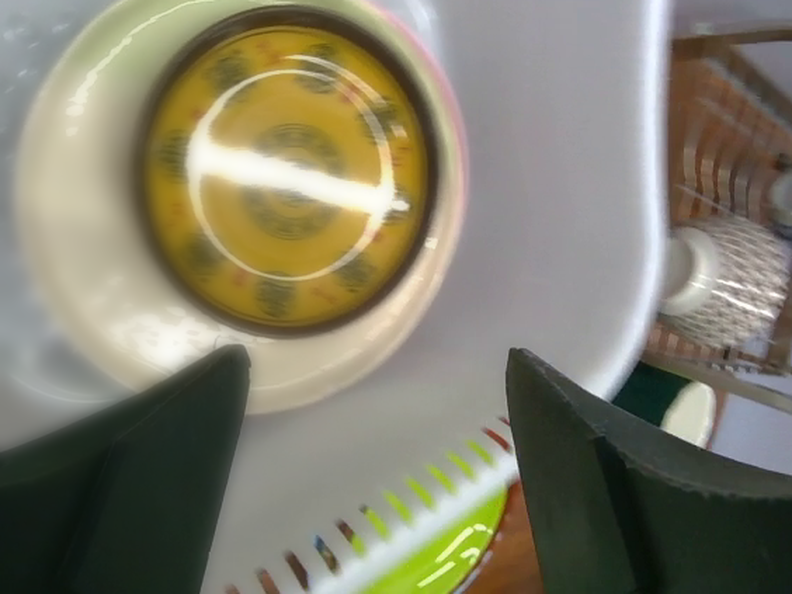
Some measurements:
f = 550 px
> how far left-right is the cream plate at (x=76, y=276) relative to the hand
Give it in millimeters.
126 left
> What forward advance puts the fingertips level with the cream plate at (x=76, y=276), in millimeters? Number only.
64
